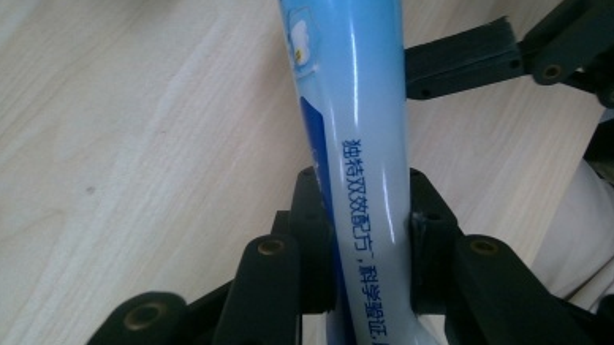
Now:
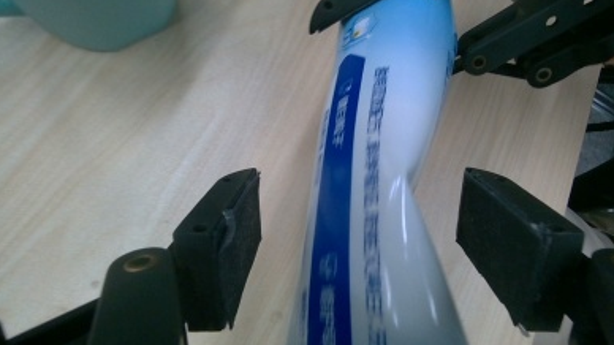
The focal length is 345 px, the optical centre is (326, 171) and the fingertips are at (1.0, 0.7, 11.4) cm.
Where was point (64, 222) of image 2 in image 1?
[53, 123]
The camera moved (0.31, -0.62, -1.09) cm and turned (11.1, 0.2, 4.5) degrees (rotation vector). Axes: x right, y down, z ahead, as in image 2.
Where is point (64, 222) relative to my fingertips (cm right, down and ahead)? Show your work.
Match in image 1: (53, 123)
Lens distortion: small
With the camera's turn undone = (53, 123) rotated by (-11.1, -0.2, -4.5) degrees = (51, 212)
Parallax in x = 51 - 64 = -13 px
Pixels from centre = 51 - 326 = -275 px
Depth = (focal length * move right - pixels from centre * move ahead) / parallax = (345 * 0.31 - (-275) * (-1.09)) / (-13) = (106.95 - 299.75) / (-13) = -192.8 / (-13) = 14.8 cm
Right of the camera ~ -11.4 cm
Down from the camera ~ 2.2 cm
From the fingertips = (right, down, depth) - fingertips = (-11.4, 2.2, 14.8) - (1.0, 0.7, 11.4) = (-12.4, 1.5, 3.4) cm
Between the fingers? no
